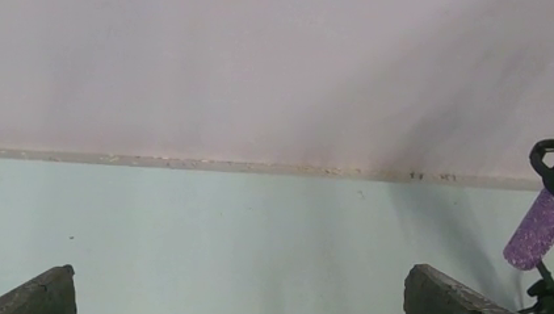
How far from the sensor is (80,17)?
0.55 m

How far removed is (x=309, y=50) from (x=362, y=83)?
81 mm

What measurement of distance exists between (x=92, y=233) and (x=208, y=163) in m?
0.17

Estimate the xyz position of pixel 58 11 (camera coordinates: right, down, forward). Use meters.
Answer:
(-0.208, -0.138, 0.538)

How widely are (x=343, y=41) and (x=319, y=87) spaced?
6.2cm

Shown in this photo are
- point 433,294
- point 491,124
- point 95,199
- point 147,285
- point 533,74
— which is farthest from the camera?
point 491,124

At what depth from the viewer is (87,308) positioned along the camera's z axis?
20.60 inches

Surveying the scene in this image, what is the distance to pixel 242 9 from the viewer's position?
562 millimetres

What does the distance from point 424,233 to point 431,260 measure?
4.0 cm

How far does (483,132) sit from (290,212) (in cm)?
26.9

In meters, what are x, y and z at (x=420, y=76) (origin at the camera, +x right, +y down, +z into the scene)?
(0.159, -0.088, 0.649)

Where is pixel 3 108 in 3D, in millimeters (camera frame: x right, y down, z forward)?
(-301, -53, 610)

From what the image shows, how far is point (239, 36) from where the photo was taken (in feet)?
1.91

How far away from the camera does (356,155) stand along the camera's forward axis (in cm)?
73.1

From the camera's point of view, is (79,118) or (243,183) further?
(243,183)

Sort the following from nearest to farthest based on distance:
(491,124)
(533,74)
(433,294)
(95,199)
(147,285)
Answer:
(433,294), (147,285), (95,199), (533,74), (491,124)

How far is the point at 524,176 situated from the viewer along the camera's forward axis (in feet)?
2.62

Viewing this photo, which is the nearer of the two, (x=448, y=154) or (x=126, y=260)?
(x=126, y=260)

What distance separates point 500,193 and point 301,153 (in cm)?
27.5

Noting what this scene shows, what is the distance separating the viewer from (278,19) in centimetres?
57.5

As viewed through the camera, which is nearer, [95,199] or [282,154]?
[95,199]

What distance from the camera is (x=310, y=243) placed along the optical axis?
0.63 meters

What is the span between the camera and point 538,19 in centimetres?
61.4
